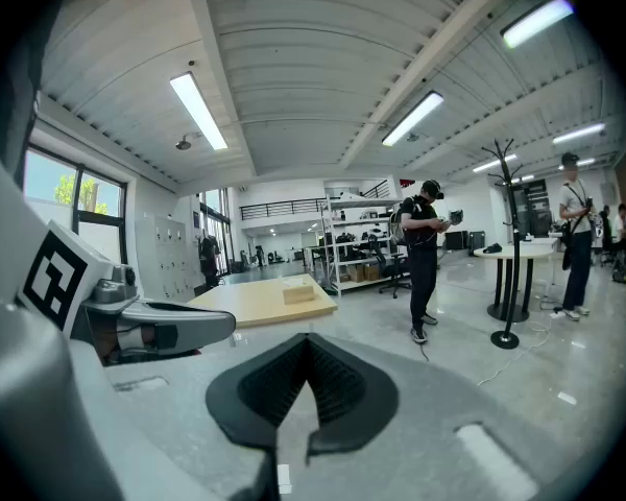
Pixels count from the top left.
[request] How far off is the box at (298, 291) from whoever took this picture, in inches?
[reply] About 30.4 inches from the camera.
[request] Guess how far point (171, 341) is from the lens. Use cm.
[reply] Estimated at 8.4 centimeters.
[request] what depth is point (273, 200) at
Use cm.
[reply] About 493.8 centimeters from the camera.
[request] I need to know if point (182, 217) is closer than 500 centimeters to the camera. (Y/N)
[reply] Y
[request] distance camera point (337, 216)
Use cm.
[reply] Somewhere near 299.1 centimeters.
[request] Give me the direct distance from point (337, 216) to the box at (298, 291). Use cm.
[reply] Somewhere around 244.2 centimeters.
